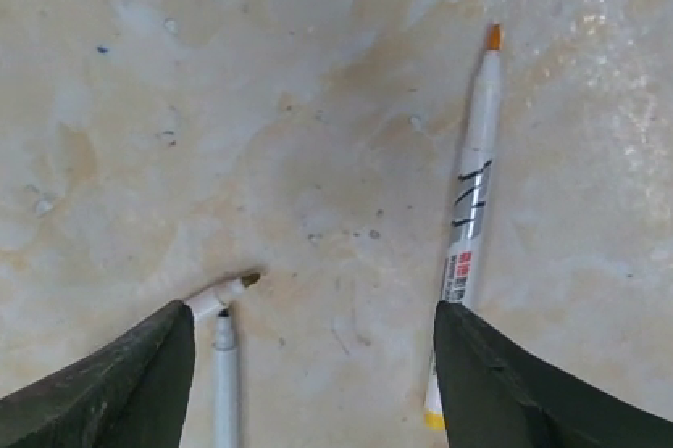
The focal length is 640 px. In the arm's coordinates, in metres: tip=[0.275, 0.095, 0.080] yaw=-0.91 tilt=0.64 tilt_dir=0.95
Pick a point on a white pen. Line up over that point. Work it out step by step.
White pen: at (226, 352)
Spot straight below the gripper: (360, 240)
Gap right in the image ≈ -0.047 m
Gap up in the image ≈ -0.044 m
Image right, in the arm's axes = (cos(yaw), sin(yaw)) = (cos(-0.91), sin(-0.91)) = (0.614, -0.790)
Image up, in the arm's axes = (-sin(yaw), cos(yaw)) = (0.790, 0.614)
Move = gap right × image right + gap up × image up = -0.047 × (0.614, -0.790) + (-0.044) × (0.790, 0.614) = (-0.064, 0.010) m
Goal = tip + move = (0.275, 0.095) + (-0.064, 0.010) = (0.211, 0.105) m
Length of the move = √((-0.064)² + 0.010²) = 0.065 m
Lined up already (within 0.02 m)? 0.065 ≥ 0.02, so no
